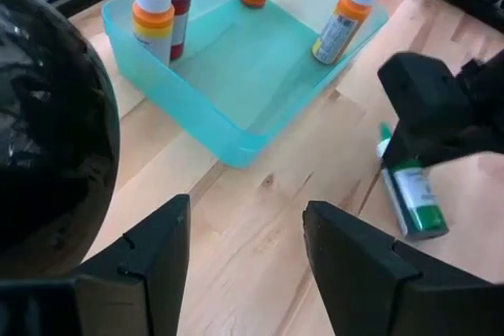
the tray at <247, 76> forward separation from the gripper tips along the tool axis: 0.28 metres
